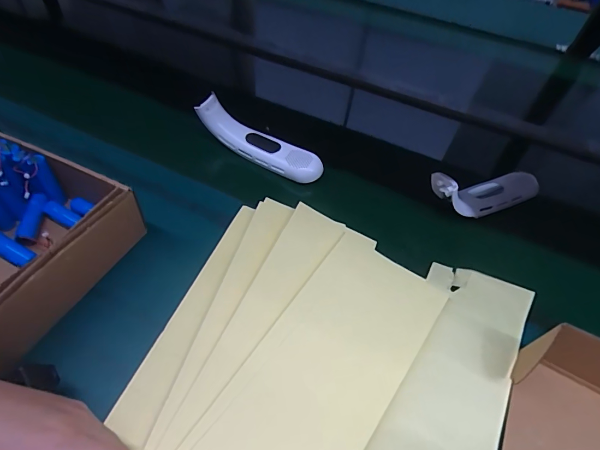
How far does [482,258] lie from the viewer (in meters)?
0.501

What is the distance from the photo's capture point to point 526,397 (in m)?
0.339

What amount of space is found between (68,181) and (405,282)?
406 mm

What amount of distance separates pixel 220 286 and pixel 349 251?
0.155 m

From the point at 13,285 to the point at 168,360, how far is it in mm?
143

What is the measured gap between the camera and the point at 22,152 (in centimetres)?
40.7

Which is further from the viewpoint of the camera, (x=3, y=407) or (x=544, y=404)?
(x=544, y=404)

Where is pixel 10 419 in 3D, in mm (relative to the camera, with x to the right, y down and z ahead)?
(-172, 115, 213)

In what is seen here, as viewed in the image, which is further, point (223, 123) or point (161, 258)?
point (223, 123)

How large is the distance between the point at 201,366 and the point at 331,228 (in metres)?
0.212

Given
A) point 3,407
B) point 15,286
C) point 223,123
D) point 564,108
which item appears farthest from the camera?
point 564,108

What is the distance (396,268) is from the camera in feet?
1.376

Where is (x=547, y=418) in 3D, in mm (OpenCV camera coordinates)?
(229, 178, 331)

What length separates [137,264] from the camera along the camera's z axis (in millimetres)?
400

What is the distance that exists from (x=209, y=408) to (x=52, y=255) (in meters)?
0.194

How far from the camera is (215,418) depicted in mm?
301

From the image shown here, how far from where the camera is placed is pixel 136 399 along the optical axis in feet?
1.020

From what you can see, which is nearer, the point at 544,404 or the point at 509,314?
the point at 544,404

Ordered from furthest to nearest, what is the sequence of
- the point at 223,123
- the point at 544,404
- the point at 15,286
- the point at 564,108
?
the point at 564,108 > the point at 223,123 > the point at 544,404 > the point at 15,286

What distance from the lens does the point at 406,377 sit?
0.340 metres

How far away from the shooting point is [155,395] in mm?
313

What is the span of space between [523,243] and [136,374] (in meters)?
0.491

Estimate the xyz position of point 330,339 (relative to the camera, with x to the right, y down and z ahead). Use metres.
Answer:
(0.030, 0.114, 0.355)
